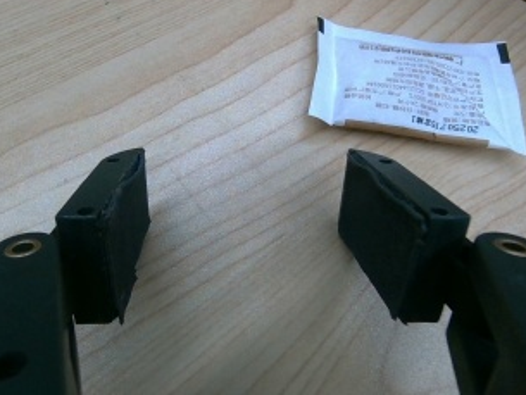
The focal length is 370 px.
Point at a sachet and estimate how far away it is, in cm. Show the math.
Location: (421, 85)
Edges: (316, 72), (518, 99)
Size in the image = √((518 - 316)² + (99 - 72)²) = 204 px
Actual size ≈ 6.6 cm
Depth = focal length × actual size / size in the image = 370 × 6.6 / 204 = 12.0 cm
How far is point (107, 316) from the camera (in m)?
0.073
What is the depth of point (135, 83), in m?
0.127
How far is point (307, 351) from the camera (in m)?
0.090
